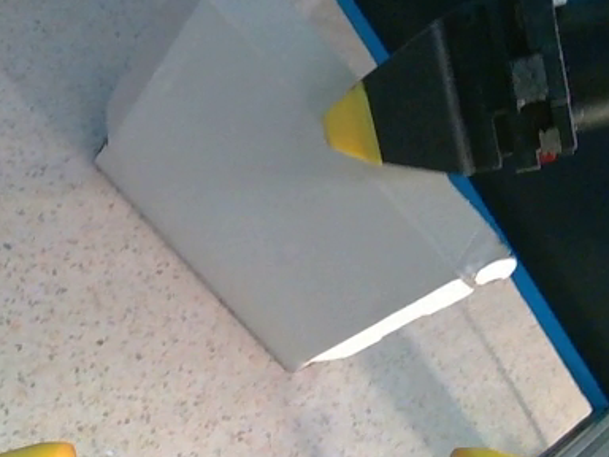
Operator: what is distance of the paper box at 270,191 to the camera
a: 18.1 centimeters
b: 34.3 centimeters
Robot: b
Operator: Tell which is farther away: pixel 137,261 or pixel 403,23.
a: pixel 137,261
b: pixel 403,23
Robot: b
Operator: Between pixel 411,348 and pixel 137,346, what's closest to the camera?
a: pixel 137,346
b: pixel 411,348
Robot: a
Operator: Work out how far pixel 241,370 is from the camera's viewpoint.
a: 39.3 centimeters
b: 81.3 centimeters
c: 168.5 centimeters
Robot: a
